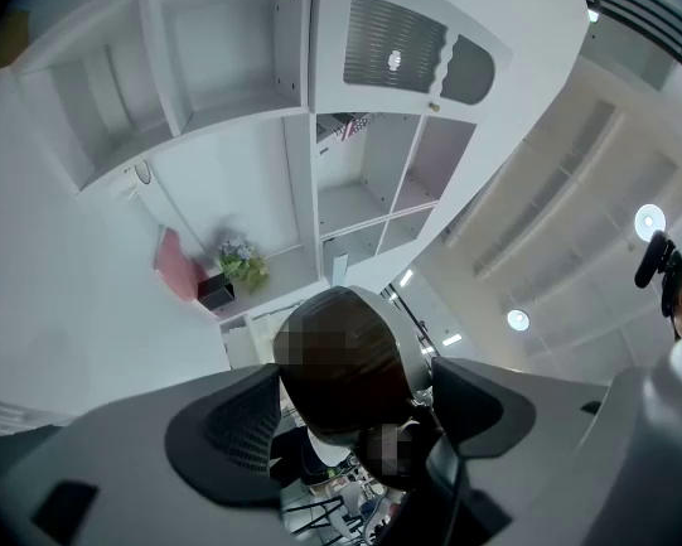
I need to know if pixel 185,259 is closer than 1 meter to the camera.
Yep.
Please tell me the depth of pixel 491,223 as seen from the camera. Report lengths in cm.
Approximately 431.7 centimeters.
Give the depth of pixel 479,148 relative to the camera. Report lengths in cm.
Approximately 103.0 centimeters.
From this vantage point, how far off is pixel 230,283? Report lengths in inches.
Approximately 30.4 inches.
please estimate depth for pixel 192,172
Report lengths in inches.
Approximately 19.4 inches.
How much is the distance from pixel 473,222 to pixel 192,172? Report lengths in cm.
Approximately 628.4 centimeters.
